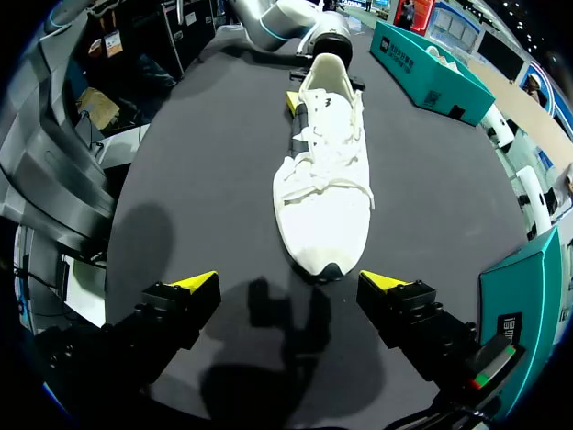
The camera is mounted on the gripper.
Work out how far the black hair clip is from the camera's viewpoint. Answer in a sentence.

I can't answer that: there isn't a black hair clip in the photo.

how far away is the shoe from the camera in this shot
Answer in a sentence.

The photo places the shoe at a depth of 16.4 cm.

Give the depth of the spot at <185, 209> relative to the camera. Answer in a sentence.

The spot at <185, 209> sits 24.2 cm from the camera.

